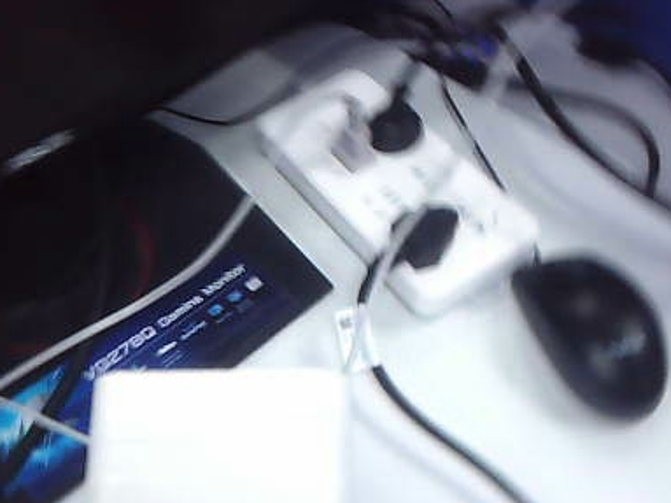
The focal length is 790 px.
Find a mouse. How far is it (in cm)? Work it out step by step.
Location: (591, 337)
Edges: (554, 259), (648, 412)
Size in pixels = sqrt((648 - 554)**2 + (412 - 259)**2) = 180 px
Physical size ~ 9.8 cm
Depth = focal length * physical size / size in pixels = 790 * 9.8 / 180 = 43.0 cm
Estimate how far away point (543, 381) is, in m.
0.45
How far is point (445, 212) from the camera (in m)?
0.46
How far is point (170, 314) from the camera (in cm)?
45.8
